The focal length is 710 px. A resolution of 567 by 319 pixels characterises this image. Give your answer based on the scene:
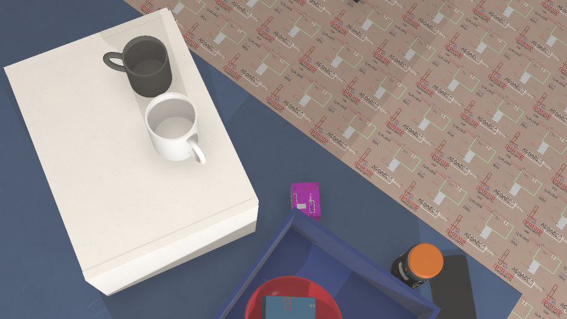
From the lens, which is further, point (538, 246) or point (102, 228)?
point (538, 246)

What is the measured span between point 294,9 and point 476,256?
2.955 feet

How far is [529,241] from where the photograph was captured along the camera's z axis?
199.0 cm

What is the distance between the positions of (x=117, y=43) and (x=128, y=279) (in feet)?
1.32

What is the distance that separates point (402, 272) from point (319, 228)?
0.17 metres

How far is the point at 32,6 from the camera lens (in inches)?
56.73

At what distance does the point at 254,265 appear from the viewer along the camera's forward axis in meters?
1.19

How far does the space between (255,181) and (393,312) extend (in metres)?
0.35

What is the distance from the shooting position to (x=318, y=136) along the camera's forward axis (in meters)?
2.04

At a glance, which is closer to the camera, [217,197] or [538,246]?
[217,197]

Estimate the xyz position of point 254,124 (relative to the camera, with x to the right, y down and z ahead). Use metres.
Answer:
(-0.058, -0.069, 1.396)

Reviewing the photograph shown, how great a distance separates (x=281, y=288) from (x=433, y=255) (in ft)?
0.87

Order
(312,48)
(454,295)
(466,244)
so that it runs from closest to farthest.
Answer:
1. (454,295)
2. (466,244)
3. (312,48)

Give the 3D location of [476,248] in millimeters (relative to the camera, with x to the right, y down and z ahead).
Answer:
(536, 246, 1974)

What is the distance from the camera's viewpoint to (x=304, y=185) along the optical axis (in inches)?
51.66

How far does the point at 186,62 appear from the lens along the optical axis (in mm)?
1207

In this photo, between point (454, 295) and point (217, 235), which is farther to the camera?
point (454, 295)

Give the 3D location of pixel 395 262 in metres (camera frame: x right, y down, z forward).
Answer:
(0.203, 0.187, 1.296)

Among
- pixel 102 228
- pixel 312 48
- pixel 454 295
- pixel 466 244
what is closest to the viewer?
pixel 102 228

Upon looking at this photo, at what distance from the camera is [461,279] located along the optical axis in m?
1.32

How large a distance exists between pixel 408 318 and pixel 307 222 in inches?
10.56

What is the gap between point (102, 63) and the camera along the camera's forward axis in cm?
119.6

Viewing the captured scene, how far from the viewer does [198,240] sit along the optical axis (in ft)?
3.89
